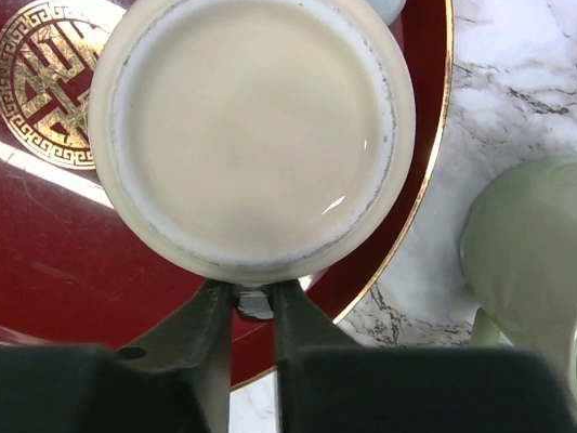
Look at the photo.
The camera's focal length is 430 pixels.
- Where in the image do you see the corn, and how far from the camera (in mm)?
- corn not found
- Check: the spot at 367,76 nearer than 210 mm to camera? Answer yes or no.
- yes
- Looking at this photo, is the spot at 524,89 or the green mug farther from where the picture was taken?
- the spot at 524,89
